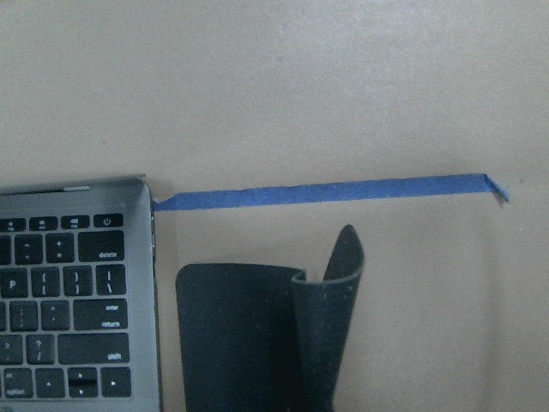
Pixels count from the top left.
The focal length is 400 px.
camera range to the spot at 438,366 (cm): 20.7
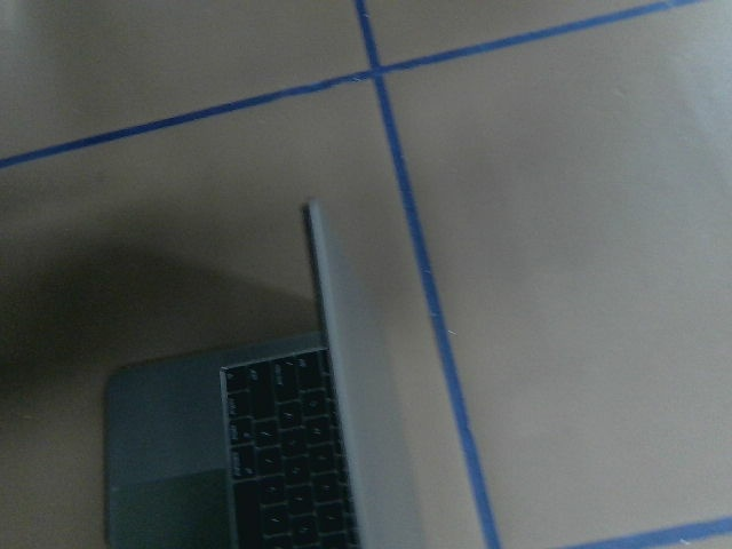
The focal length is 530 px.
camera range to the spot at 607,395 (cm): 36.7
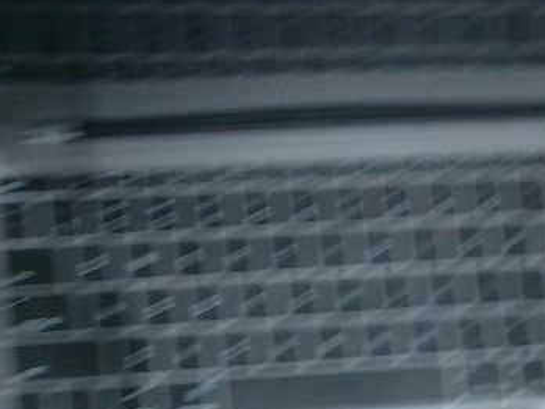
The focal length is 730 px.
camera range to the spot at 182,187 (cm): 27.4
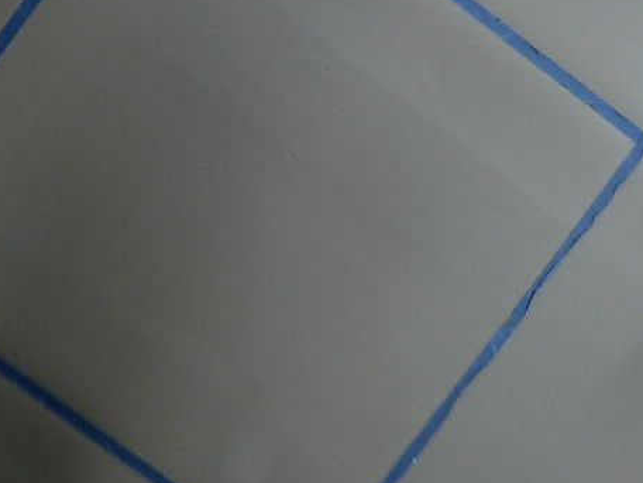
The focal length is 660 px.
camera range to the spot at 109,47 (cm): 43.8
